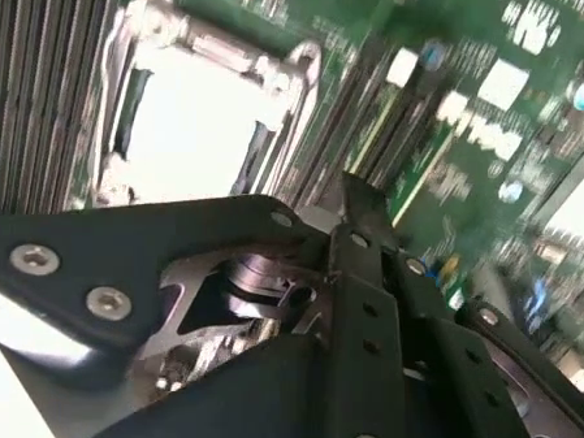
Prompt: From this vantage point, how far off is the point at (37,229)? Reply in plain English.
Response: It's about 82 millimeters away.

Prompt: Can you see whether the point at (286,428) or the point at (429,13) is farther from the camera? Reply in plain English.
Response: It's the point at (429,13).

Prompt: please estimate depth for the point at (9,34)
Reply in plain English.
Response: It's roughly 196 millimeters from the lens.

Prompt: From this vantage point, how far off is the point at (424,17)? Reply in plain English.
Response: It's about 173 millimeters away.

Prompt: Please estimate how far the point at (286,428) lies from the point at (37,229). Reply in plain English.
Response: Approximately 49 millimeters.

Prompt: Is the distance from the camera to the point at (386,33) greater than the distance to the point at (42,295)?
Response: Yes

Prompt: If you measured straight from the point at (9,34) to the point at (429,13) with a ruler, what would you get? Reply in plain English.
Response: About 152 millimeters, straight-line.

